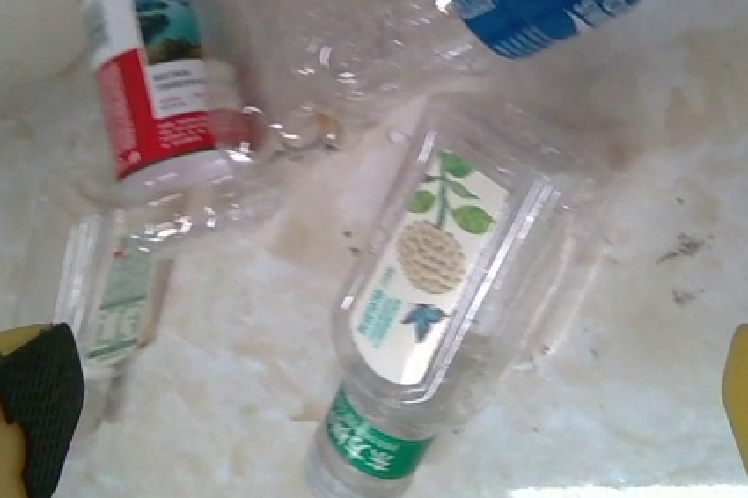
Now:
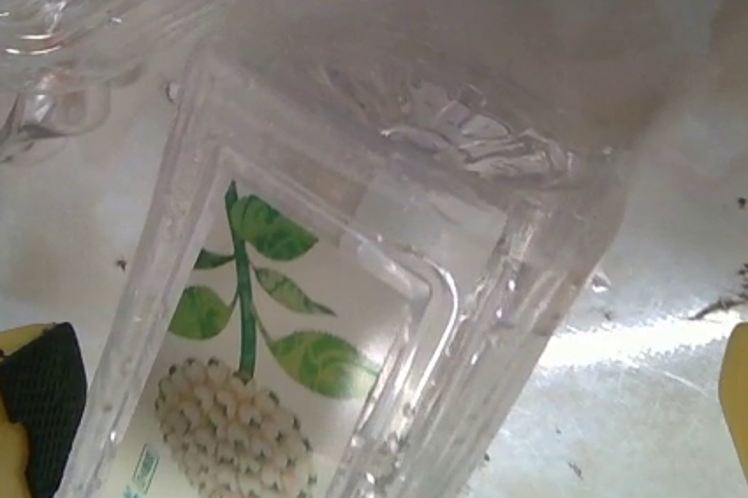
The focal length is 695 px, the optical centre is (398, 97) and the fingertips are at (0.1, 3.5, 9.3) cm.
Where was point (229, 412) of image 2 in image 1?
[430, 243]
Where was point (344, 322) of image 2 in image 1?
[482, 201]
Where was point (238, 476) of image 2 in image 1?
[430, 272]
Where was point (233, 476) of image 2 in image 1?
[428, 273]
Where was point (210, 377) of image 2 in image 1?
[423, 228]
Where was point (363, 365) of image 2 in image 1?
[488, 218]
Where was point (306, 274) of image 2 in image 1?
[469, 182]
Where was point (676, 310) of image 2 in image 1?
[649, 258]
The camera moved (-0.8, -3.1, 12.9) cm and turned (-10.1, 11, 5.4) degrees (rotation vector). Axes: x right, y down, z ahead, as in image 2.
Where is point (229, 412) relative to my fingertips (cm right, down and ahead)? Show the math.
In image 1: (430, 243)
Lens distortion: small
With the camera's turn undone = (430, 243) rotated by (10.1, -11, -5.4) degrees = (304, 122)
Parallax in y = 122 - 412 = -290 px
Pixels from centre = 122 - 97 = 25 px
Depth = (focal length · move down - pixels from centre · move ahead) / parallax = (695 · (-3.1) - 25 · 12.9) / (-290) = (-2154.5 - 322.5) / (-290) = -2477 / (-290) = 8.5 cm
Right of the camera = (x - centre x) · depth / focal length = (229 - 398) · 8.5 / 695 = -2.1 cm
Down from the camera = (y - centre y) · depth / focal length = (412 - 97) · 8.5 / 695 = 3.9 cm
Offset = (right, down, depth) - fingertips = (-2.1, 3.9, 8.5) - (0.1, 3.5, 9.3) = (-2.2, 0.4, -0.8) cm
If I closed now, would that point be between the fingertips? maybe
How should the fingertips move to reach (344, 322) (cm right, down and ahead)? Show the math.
In image 1: (482, 201)
Lens distortion: small
With the camera's turn undone = (482, 201) rotated by (10.1, -11, -5.4) degrees = (351, 75)
Parallax in y = 75 - 322 = -247 px
Pixels from centre = 75 - 97 = -22 px
Depth = (focal length · move down - pixels from centre · move ahead) / parallax = (695 · (-3.1) - (-22) · 12.9) / (-247) = (-2154.5 - (-283.8)) / (-247) = -1870.7 / (-247) = 7.6 cm
Right of the camera = (x - centre x) · depth / focal length = (344 - 398) · 7.6 / 695 = -0.6 cm
Down from the camera = (y - centre y) · depth / focal length = (322 - 97) · 7.6 / 695 = 2.5 cm
Offset = (right, down, depth) - fingertips = (-0.6, 2.5, 7.6) - (0.1, 3.5, 9.3) = (-0.7, -1.0, -1.7) cm
If I closed now, would that point be between the fingertips? maybe
